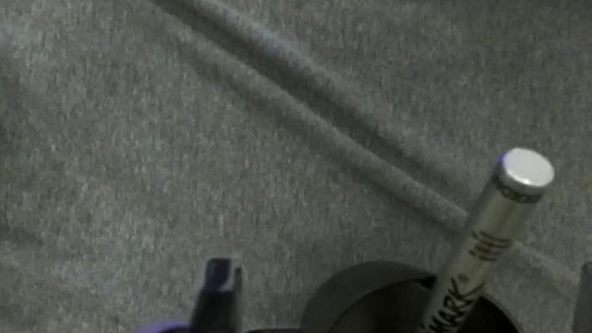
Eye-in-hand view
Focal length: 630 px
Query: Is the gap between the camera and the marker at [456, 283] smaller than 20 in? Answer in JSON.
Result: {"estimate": true}
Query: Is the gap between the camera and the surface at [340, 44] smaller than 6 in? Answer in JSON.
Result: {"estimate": false}
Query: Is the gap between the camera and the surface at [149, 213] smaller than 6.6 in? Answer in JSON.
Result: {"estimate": false}
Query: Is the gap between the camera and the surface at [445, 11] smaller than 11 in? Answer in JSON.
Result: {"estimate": false}
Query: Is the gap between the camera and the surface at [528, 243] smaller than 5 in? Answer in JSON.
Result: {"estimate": false}
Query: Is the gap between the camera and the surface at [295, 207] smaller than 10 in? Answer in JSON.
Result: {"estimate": false}
